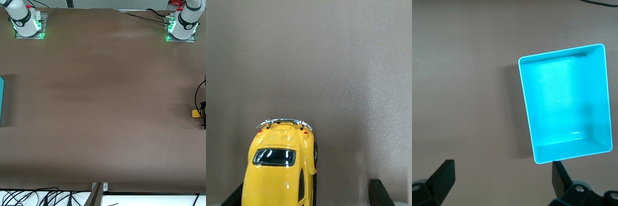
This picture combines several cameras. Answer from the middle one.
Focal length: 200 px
**The yellow beetle car @ <281, 185> is on the left or the right of the end effector?**
left

**i need the depth for the yellow beetle car @ <281, 185>
Answer in centimetres.**
10.5 cm

